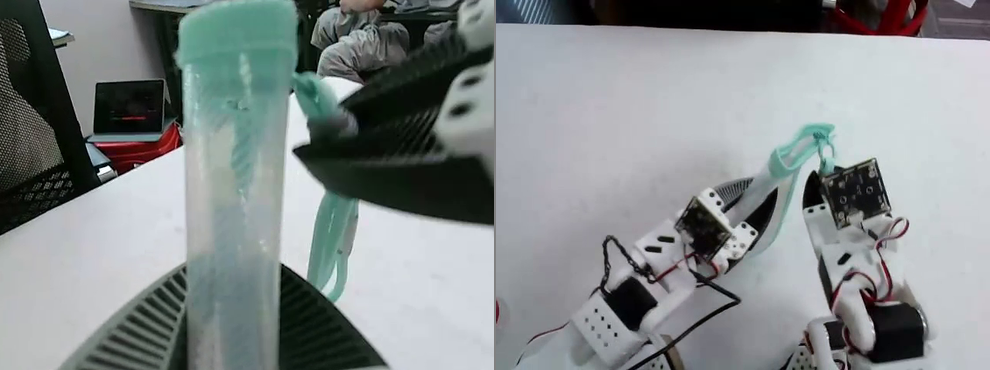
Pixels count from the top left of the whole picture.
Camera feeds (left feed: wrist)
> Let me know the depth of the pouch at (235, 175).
Along the camera's viewing axis, the pouch at (235, 175) is 11.7 centimetres out.
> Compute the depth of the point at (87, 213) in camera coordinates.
The point at (87, 213) lies at roughly 42.7 centimetres from the camera.
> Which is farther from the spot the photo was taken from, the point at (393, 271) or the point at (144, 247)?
Of the point at (393, 271) and the point at (144, 247), the one with the larger depth is the point at (144, 247).
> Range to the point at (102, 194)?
The depth at the point at (102, 194) is 45.2 centimetres.
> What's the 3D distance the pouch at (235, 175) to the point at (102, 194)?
A straight line from the pouch at (235, 175) to the point at (102, 194) would be 37.3 centimetres long.
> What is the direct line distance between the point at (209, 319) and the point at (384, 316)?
Straight-line distance, the point at (209, 319) to the point at (384, 316): 20.1 centimetres.
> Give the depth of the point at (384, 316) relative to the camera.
From where the picture was taken, the point at (384, 316) is about 28.3 centimetres away.
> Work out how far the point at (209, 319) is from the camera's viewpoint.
Along the camera's viewing axis, the point at (209, 319) is 12.2 centimetres out.
